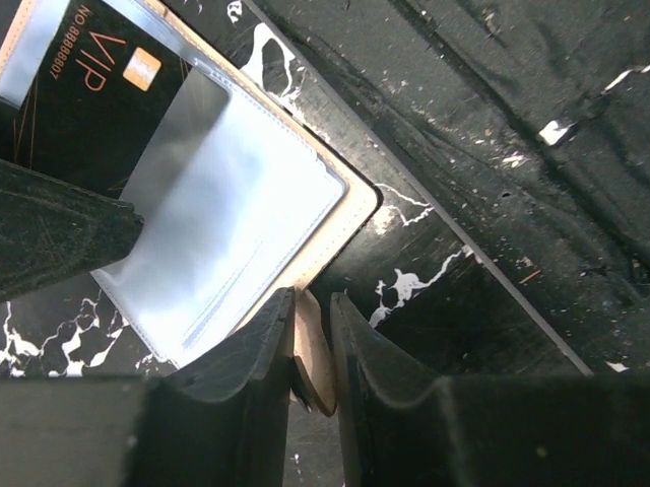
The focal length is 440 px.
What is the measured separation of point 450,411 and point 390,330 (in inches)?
4.57

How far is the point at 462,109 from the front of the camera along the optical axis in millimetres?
136

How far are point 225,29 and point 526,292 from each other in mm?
133

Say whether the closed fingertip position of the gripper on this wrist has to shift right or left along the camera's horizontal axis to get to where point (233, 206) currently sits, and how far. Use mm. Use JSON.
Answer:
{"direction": "left", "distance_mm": 28}

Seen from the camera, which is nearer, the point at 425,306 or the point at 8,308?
the point at 425,306

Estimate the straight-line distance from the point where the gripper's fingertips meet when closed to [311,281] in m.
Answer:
0.006

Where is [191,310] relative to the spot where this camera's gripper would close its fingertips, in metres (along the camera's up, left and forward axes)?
(-0.007, 0.046, 0.018)

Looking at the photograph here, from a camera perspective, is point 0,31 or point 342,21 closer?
point 342,21

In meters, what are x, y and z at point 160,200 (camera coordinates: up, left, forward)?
(0.016, 0.061, 0.162)

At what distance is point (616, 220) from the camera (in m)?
0.125

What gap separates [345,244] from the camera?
14.7 centimetres

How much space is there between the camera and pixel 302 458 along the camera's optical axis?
0.549 feet

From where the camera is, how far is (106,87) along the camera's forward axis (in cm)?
14.3

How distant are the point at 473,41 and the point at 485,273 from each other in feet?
0.227

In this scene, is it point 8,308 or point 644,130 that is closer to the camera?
point 644,130

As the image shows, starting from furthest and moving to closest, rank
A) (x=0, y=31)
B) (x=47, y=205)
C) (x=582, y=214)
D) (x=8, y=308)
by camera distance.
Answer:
(x=8, y=308) > (x=0, y=31) > (x=582, y=214) > (x=47, y=205)

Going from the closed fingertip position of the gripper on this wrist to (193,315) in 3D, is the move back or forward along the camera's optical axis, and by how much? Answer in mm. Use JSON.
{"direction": "forward", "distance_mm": 18}

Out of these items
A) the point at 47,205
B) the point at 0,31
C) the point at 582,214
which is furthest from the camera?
the point at 0,31

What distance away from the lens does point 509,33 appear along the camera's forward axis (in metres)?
0.126

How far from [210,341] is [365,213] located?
7.8cm

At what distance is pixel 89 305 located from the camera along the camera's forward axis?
192 millimetres

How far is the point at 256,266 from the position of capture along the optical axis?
15.5 cm

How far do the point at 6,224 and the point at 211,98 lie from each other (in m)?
0.076

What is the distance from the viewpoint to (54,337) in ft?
0.665

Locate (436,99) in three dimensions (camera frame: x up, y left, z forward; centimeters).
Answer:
(4.5, -3.5, 13.8)

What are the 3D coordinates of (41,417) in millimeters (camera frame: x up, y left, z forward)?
(-13, 21, 31)

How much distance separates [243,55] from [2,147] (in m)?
0.089
